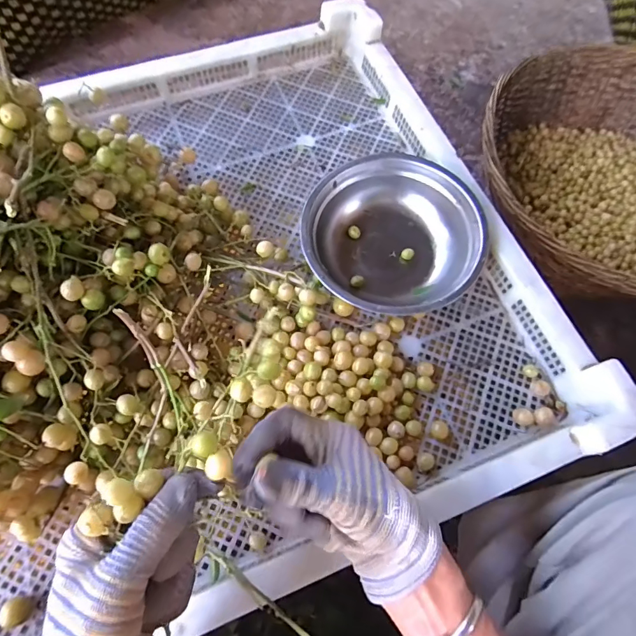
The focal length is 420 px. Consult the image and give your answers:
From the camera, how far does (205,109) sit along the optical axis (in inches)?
21.51

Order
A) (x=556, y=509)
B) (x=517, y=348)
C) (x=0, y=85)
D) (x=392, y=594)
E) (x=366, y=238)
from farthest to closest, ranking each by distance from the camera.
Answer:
(x=366, y=238)
(x=517, y=348)
(x=556, y=509)
(x=0, y=85)
(x=392, y=594)

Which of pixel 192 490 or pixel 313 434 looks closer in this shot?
pixel 192 490

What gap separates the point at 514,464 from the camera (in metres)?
0.351

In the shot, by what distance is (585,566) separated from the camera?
310mm

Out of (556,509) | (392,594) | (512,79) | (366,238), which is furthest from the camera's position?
(512,79)

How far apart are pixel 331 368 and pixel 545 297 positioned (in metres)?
0.221

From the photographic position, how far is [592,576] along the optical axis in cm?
30.2

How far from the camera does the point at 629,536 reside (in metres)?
0.289

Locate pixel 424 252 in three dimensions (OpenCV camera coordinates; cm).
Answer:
(11.9, -7.3, 47.0)

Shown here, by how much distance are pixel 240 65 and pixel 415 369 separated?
446 mm

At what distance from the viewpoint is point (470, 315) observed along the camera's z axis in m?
0.445

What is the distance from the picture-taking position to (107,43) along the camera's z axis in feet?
3.613

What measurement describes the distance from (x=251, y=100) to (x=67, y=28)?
2.668 feet

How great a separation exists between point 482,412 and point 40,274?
1.332 feet

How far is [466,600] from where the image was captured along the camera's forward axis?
0.278m

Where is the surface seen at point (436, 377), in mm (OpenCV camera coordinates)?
(117, 59, 420)

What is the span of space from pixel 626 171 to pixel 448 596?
3.045ft

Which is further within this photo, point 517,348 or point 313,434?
point 517,348

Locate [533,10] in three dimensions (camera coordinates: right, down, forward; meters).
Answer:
(0.597, -0.854, 1.173)

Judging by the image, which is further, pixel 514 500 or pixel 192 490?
pixel 514 500

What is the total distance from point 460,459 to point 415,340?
120mm

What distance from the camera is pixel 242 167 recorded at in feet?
1.695
